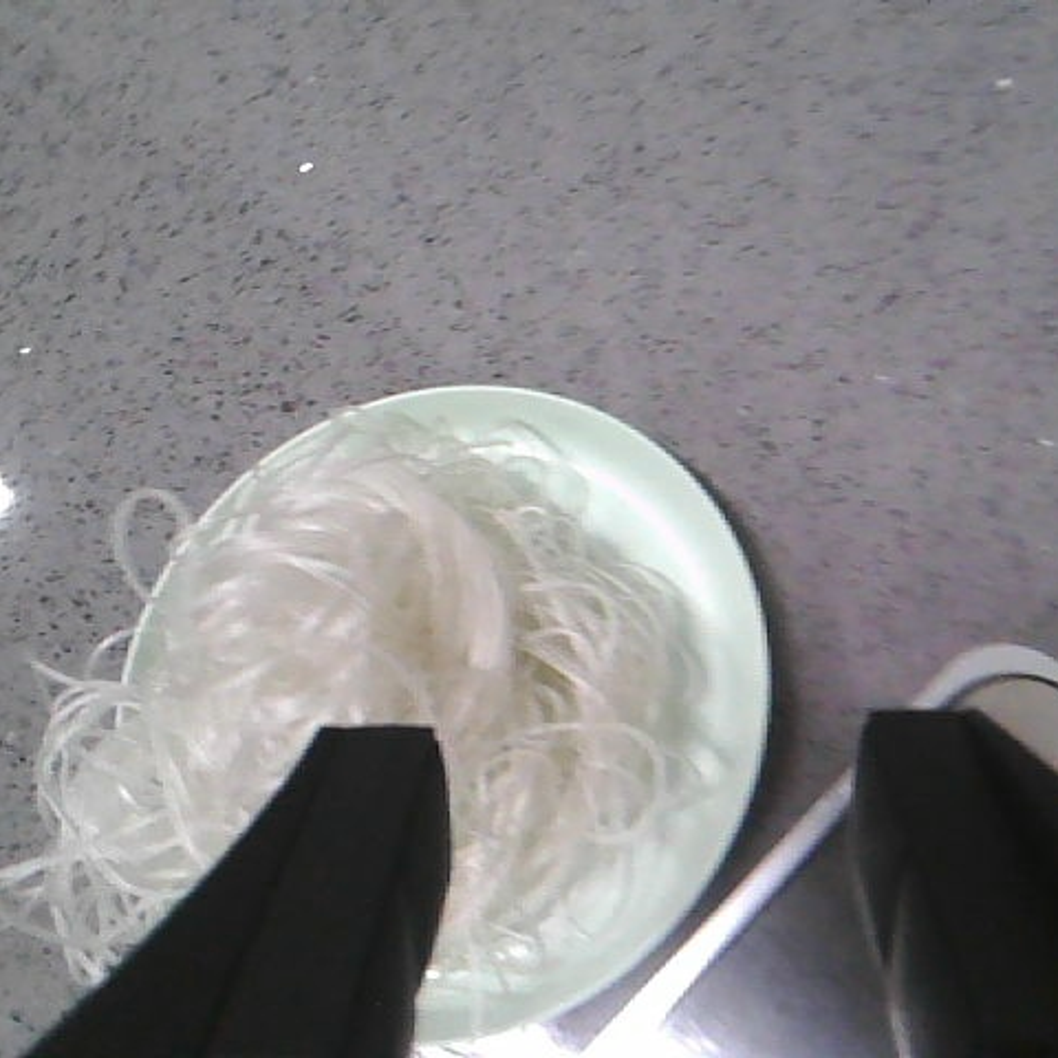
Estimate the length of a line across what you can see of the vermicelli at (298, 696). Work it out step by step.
Real size ≈ 19.4 cm
Endpoints: (57, 698), (683, 695)
Size in pixels = √((683 − 57)² + (698 − 695)²) = 626 px
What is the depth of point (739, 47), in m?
0.389
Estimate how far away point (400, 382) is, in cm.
35.9
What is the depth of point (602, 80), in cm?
39.0
